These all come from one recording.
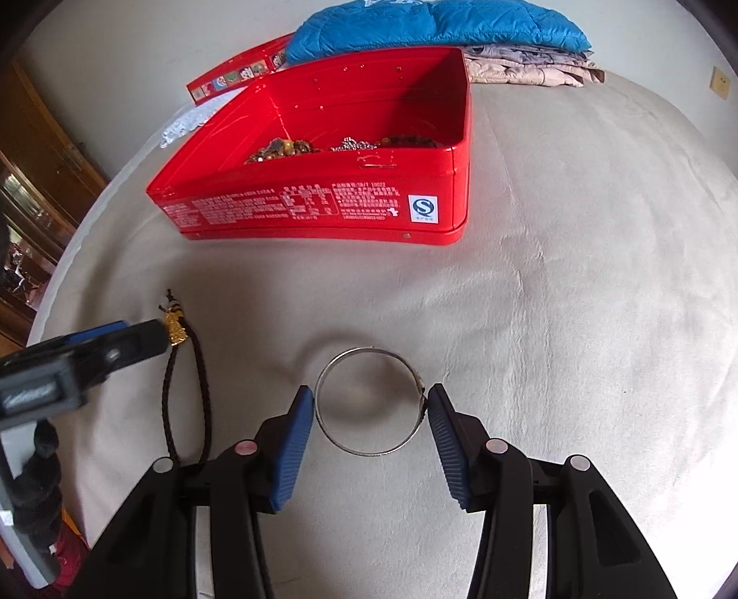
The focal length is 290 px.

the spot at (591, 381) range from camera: 11.3 cm
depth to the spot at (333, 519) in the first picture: 10.9 cm
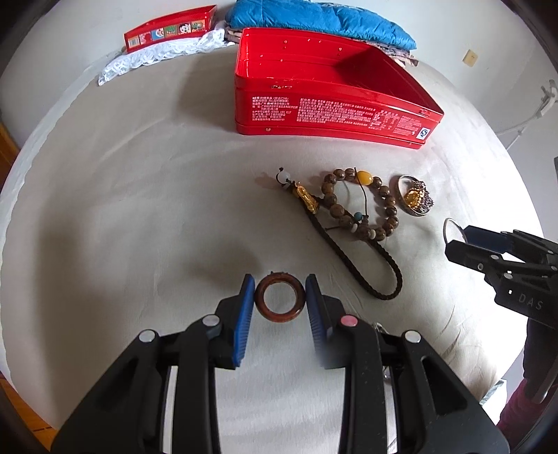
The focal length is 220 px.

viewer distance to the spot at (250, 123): 19.0 cm
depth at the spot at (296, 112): 18.3 cm
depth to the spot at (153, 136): 19.6 cm
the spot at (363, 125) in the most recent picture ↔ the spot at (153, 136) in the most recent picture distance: 23.3 cm
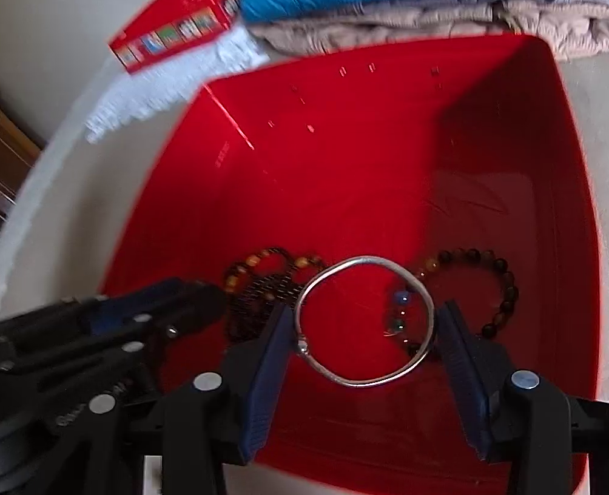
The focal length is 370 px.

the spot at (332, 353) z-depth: 19.7 cm
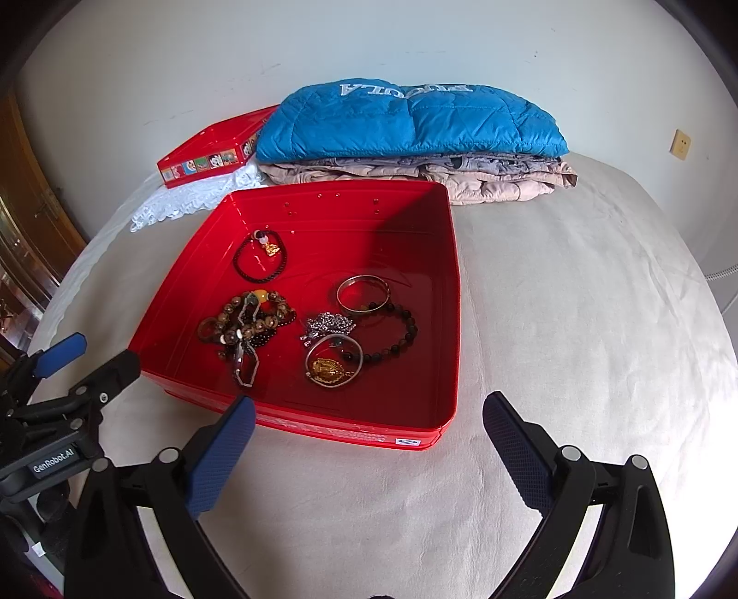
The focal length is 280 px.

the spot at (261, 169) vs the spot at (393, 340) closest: the spot at (393, 340)
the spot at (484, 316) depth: 23.6 cm
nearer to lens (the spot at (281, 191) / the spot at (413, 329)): the spot at (413, 329)
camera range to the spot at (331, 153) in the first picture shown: 12.8 cm
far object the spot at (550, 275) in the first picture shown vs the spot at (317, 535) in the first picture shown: the spot at (550, 275) in the first picture shown
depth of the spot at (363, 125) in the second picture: 19.9 cm
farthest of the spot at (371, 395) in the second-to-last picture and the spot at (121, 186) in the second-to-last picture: the spot at (121, 186) in the second-to-last picture
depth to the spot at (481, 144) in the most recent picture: 30.1 cm
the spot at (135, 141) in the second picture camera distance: 19.1 cm
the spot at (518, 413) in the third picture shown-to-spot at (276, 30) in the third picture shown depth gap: 29.5 cm
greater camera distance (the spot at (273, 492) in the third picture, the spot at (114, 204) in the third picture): the spot at (114, 204) in the third picture
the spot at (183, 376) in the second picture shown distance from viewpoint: 4.8 cm
